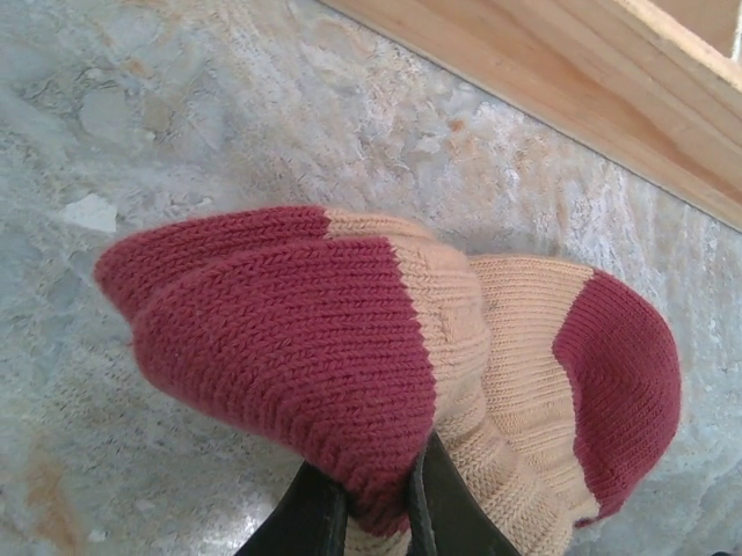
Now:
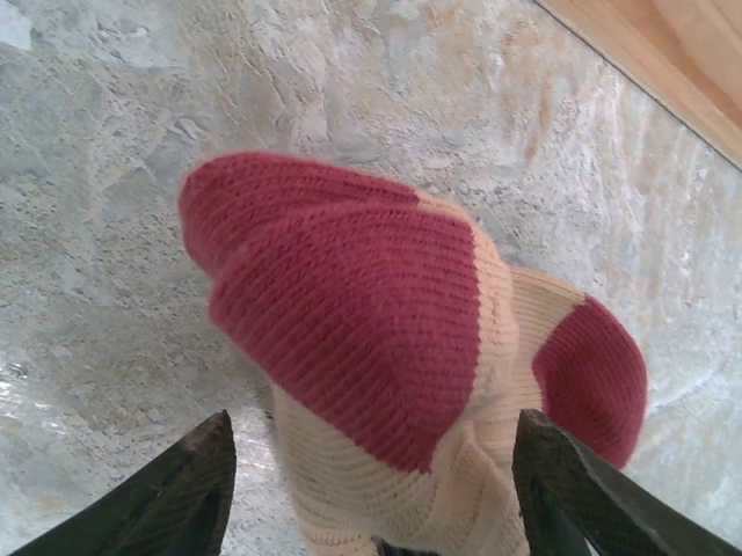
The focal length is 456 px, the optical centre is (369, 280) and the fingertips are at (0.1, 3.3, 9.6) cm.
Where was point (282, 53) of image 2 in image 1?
[326, 200]
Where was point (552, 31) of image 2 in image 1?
[557, 143]
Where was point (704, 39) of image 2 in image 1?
[698, 142]
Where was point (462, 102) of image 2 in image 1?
[487, 216]
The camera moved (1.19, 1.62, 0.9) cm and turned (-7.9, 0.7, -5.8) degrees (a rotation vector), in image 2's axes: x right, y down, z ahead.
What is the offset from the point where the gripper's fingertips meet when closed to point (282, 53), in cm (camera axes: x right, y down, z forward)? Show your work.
In image 1: (326, 200)
Lens distortion: small
With the camera's turn undone = (326, 200) rotated by (7.9, -0.7, 5.8) degrees = (331, 129)
Shift in y = 129 - 53 = 76 px
Pixels from centre = 129 - 280 = -151 px
Depth = (focal length * move down - pixels from centre * move ahead) / shift = (456 * 1.62 - (-151) * 0.9) / 76 = (738.72 - (-135.9)) / 76 = 874.62 / 76 = 11.5 cm
Right of the camera = (x - centre x) * depth / focal length = (282 - 369) * 11.5 / 456 = -2.2 cm
Down from the camera = (y - centre y) * depth / focal length = (53 - 280) * 11.5 / 456 = -5.7 cm
From the fingertips = (right, down, depth) - fingertips = (-2.2, -5.7, 11.5) - (0.1, 3.3, 9.6) = (-2.3, -9.0, 1.9) cm
Would the fingertips close on that exact spot? no
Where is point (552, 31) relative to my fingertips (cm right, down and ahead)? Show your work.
In image 1: (557, 143)
Lens distortion: small
With the camera's turn undone = (557, 143) rotated by (7.9, -0.7, 5.8) degrees = (576, 93)
Shift in y = 93 - 31 = 62 px
Pixels from centre = 93 - 280 = -187 px
Depth = (focal length * move down - pixels from centre * move ahead) / shift = (456 * 1.62 - (-187) * 0.9) / 62 = (738.72 - (-168.3)) / 62 = 907.02 / 62 = 14.6 cm
Right of the camera = (x - centre x) * depth / focal length = (552 - 369) * 14.6 / 456 = 5.9 cm
Down from the camera = (y - centre y) * depth / focal length = (31 - 280) * 14.6 / 456 = -8.0 cm
From the fingertips = (right, down, depth) - fingertips = (5.9, -8.0, 14.6) - (0.1, 3.3, 9.6) = (5.8, -11.3, 5.0) cm
Would the fingertips close on that exact spot? no
